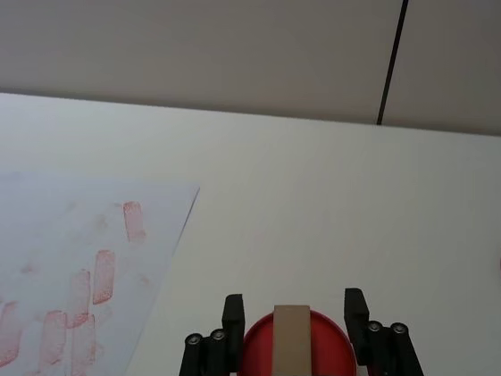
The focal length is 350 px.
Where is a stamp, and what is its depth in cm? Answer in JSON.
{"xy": [291, 338], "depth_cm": 15.7}
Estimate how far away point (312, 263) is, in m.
0.237
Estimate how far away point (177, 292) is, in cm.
22.2
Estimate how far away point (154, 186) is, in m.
0.283
